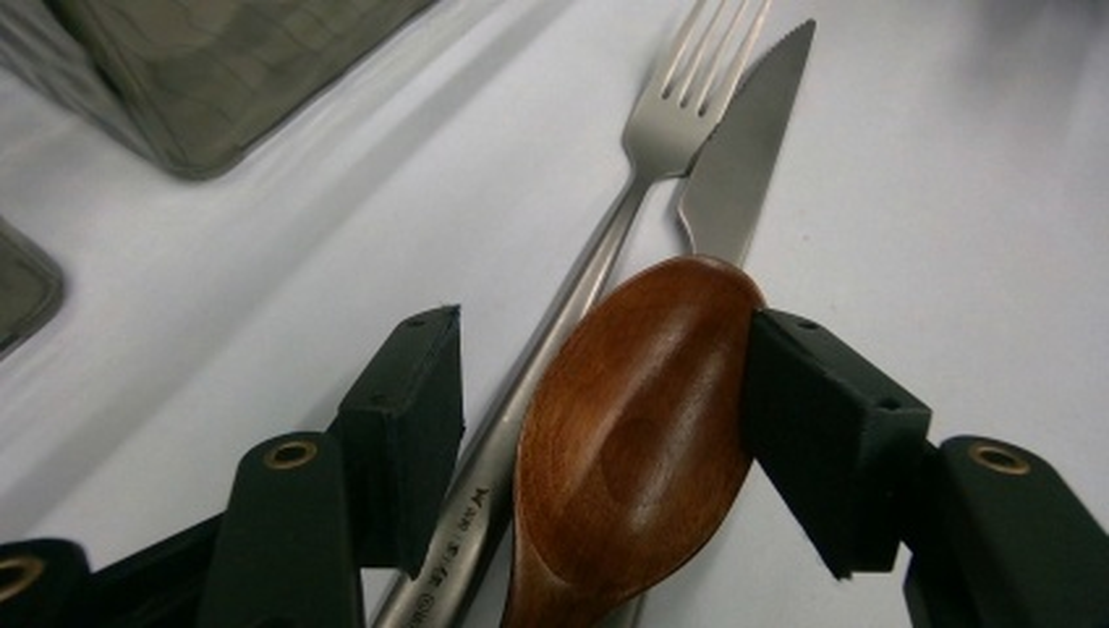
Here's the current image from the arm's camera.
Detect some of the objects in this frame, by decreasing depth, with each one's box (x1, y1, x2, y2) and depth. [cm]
silver metal fork: [374, 0, 772, 628]; 17.1 cm
silver metal knife: [602, 21, 816, 628]; 15.3 cm
brown wooden spoon: [502, 256, 764, 628]; 10.3 cm

